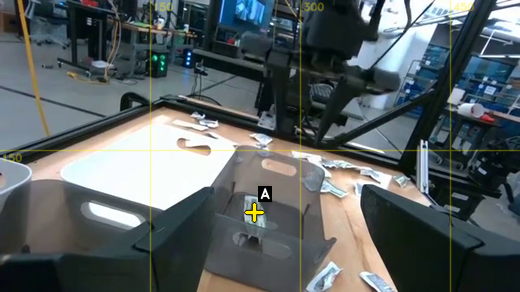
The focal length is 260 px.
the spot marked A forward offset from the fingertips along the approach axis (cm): 22.4
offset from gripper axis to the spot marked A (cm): 2.2 to the left, 15.8 down
